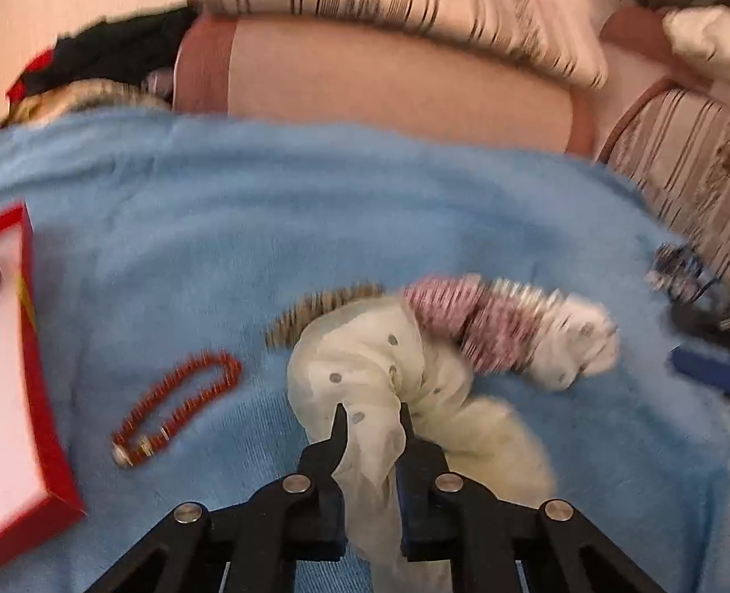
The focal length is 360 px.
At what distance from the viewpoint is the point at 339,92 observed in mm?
476

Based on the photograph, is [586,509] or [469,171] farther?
[469,171]

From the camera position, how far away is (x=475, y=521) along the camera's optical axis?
0.060 m

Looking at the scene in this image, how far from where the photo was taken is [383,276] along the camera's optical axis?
0.747 ft

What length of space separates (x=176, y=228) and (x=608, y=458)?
318 millimetres

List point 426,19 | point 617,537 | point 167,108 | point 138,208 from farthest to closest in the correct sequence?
point 167,108
point 426,19
point 138,208
point 617,537

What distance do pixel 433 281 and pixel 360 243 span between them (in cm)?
8.9

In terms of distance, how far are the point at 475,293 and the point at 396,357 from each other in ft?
0.181

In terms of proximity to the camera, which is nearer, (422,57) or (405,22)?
(405,22)

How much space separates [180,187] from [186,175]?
2.3 cm

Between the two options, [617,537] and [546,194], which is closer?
[617,537]

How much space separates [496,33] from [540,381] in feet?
1.764

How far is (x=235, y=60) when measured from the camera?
0.421 m

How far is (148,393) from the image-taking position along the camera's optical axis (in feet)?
0.460

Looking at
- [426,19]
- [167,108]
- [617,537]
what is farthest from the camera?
[167,108]

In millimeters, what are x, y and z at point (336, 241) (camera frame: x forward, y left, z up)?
(245, 20, 39)

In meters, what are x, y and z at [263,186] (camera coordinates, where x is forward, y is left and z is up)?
(0.282, 0.086, 0.094)

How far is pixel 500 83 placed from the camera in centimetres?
50.8

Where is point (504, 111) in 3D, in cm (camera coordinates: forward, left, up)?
(53.4, -24.3, 33.3)

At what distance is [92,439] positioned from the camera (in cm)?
11.5

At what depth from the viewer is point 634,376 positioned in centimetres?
20.4

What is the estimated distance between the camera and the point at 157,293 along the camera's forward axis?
183 mm

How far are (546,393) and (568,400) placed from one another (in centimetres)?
1.7
